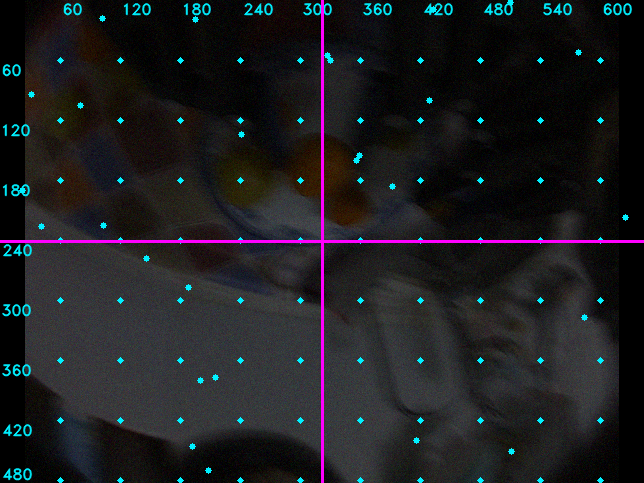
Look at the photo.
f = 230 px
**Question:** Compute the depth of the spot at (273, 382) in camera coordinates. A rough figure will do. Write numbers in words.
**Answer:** Nine inches.

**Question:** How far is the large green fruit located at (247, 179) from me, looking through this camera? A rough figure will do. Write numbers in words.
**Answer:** Six inches.

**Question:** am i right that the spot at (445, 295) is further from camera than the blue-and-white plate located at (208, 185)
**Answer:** Yes.

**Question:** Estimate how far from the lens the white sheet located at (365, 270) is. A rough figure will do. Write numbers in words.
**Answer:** Twelve inches.

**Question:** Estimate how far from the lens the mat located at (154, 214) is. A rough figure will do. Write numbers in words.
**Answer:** Nine inches.

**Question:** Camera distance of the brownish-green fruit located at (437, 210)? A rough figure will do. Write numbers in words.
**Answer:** Six inches.

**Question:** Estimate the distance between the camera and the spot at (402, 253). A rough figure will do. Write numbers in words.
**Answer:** Eleven inches.

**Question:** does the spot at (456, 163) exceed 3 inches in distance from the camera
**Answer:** Yes.

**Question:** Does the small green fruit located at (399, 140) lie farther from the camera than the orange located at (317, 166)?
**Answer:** Yes.

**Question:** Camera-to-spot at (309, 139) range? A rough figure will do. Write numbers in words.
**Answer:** Four inches.

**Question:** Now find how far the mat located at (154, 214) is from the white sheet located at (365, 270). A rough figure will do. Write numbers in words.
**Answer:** Eleven inches.

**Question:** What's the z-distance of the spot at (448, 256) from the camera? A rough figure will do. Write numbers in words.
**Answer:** Sixteen inches.

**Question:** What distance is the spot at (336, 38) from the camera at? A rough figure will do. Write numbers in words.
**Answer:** Five inches.

